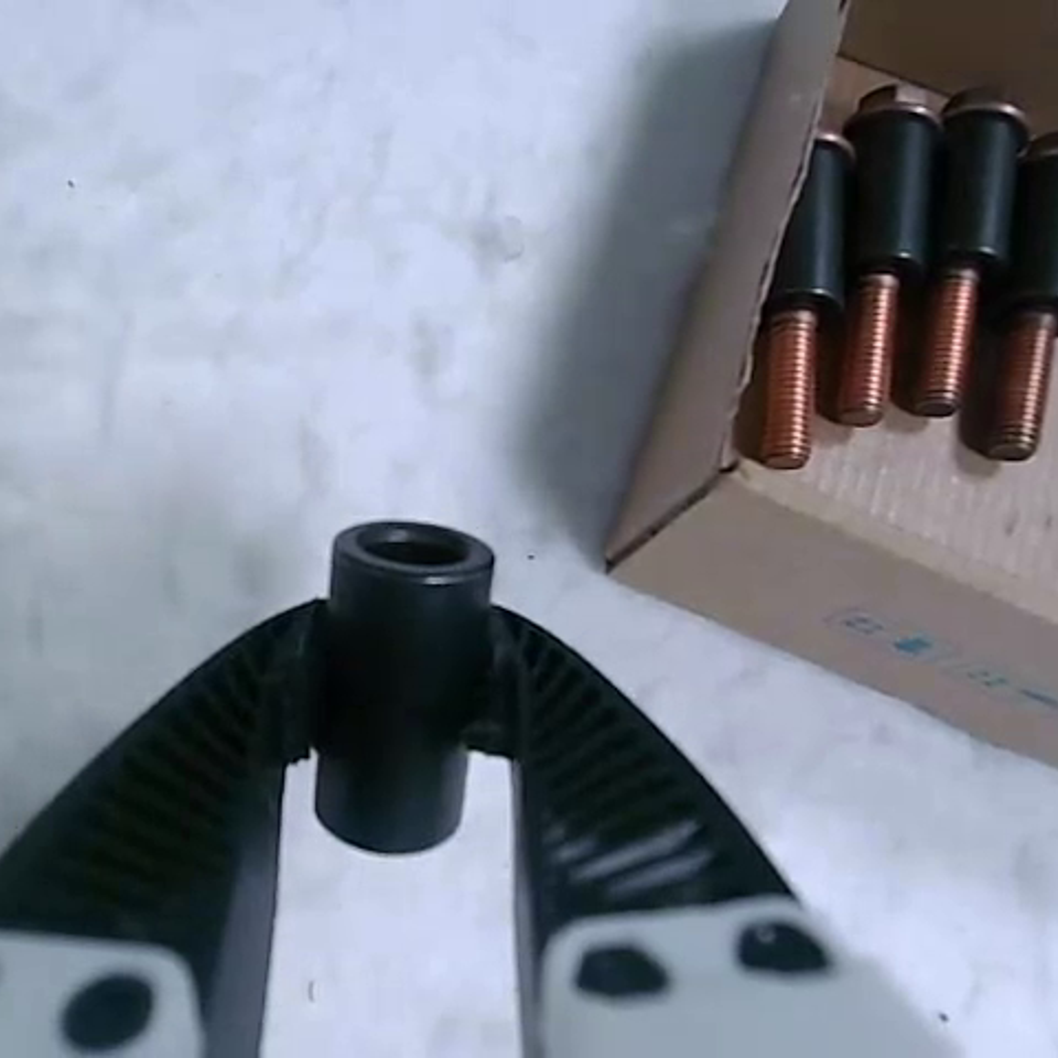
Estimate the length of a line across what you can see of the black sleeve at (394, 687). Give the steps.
Real size ~ 2.1 cm
Edges: (320, 684), (486, 691)
Size in the image = sqrt((486 - 320)**2 + (691 - 684)**2) = 166 px
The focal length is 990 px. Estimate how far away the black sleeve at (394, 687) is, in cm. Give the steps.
Depth = focal length * real size / size in the image = 990 * 2.1 / 166 = 12.5 cm
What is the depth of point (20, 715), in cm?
16.4
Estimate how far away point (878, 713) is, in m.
0.19
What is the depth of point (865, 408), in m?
0.19
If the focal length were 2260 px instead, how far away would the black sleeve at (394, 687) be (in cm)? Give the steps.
Depth = focal length * real size / size in the image = 2260 * 2.1 / 166 = 28.6 cm
